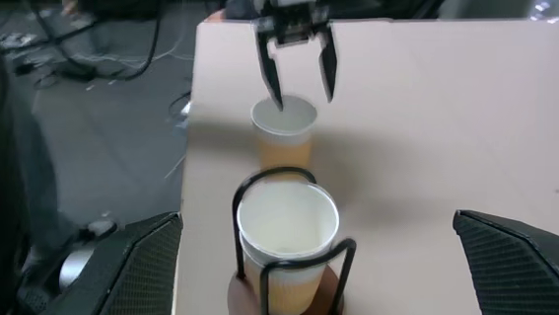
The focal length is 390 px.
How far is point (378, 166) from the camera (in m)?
0.471
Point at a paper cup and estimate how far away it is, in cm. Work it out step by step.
Pixel: (290, 138)
Opposite edges: (257, 132), (311, 131)
Apparent size = √((311 - 257)² + (132 - 131)²) = 54 px
Real size ≈ 5.4 cm
Depth = focal length · real size / apparent size = 390 · 5.4 / 54 = 39.0 cm
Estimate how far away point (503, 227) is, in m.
0.084
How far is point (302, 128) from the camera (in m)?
0.424
